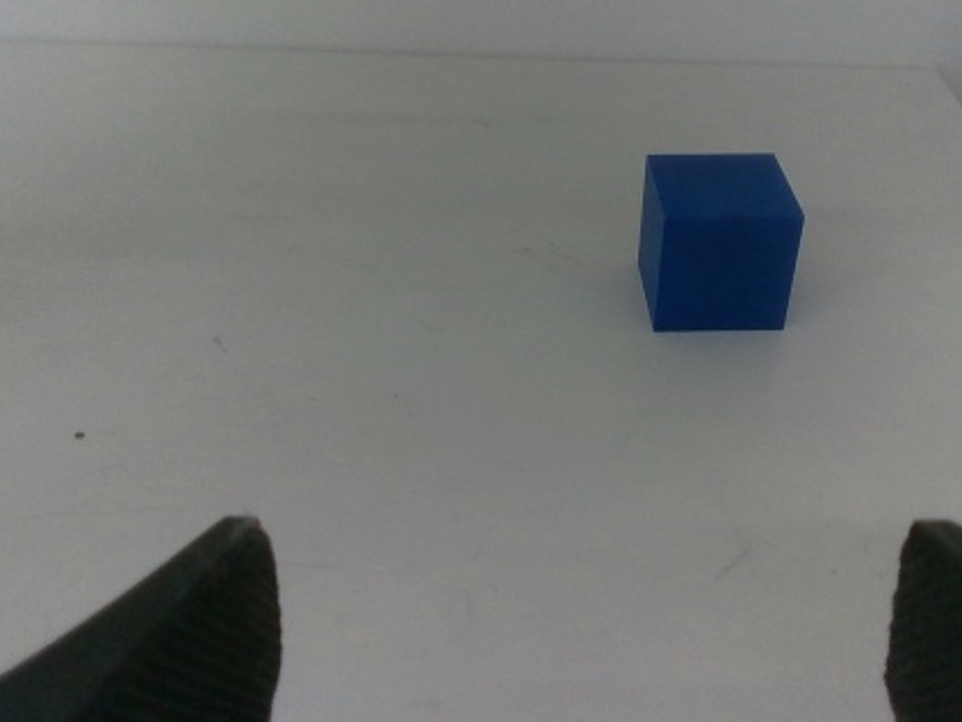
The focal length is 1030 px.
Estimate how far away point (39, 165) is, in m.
0.50
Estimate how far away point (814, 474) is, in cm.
33.5
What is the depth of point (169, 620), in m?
0.09
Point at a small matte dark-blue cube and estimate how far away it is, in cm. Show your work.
Location: (721, 206)
Endpoints: (721, 156), (721, 329)
Size in pixels = 329 - 156 = 173 px
True size ≈ 6.8 cm
Depth = focal length × true size / size in pixels = 1030 × 6.8 / 173 = 40.5 cm
